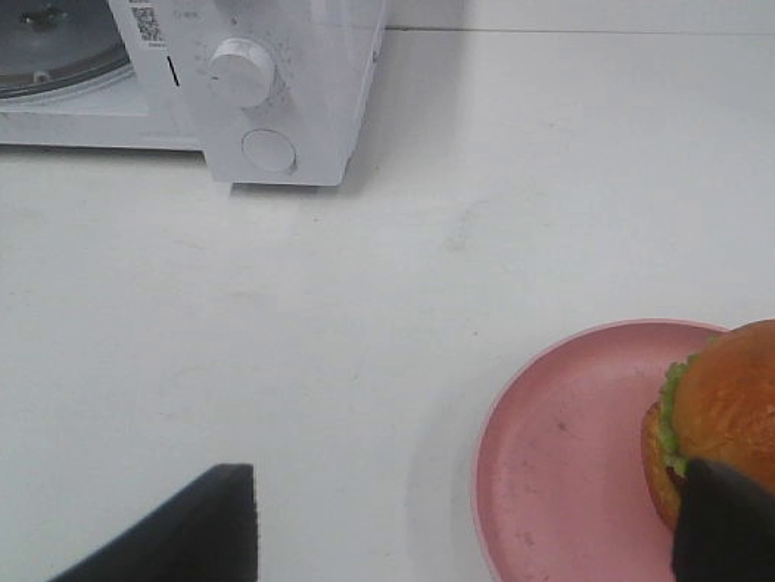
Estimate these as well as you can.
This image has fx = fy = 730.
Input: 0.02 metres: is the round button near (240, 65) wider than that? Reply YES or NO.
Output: YES
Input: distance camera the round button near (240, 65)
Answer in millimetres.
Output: 436
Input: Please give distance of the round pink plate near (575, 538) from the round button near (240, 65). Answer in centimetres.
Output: 32.6
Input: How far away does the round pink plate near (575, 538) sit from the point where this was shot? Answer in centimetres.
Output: 36.2
